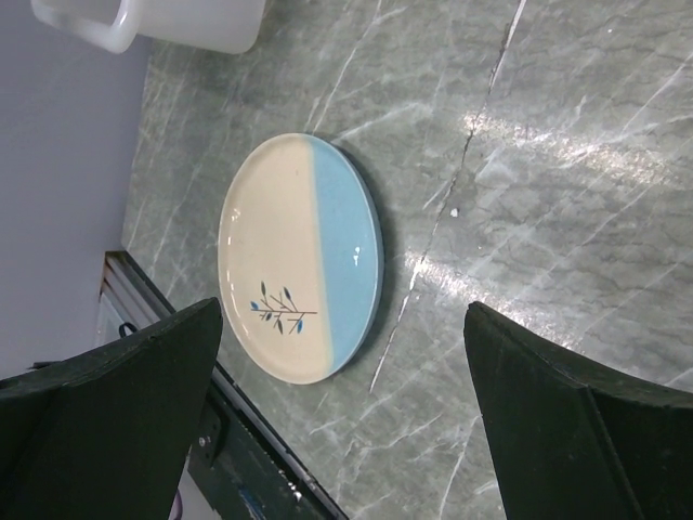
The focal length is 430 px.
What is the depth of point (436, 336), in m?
0.278
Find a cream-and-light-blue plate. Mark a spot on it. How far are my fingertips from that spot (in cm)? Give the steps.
Where the fingertips would meet: at (339, 310), depth ~ 14.9 cm
Cream-and-light-blue plate: at (299, 232), depth ~ 35.5 cm
Forward = object depth - fingertip depth = 35.5 - 14.9 = 20.6 cm
Right of the fingertips ~ -4.1 cm
Down from the fingertips ~ -4.0 cm
Straight-line distance = sqrt(forward**2 + right**2 + down**2) = sqrt(20.6**2 + (-4.1)**2 + (-4.0)**2) = 21.4 cm
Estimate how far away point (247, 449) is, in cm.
42.6
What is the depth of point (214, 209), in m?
0.462
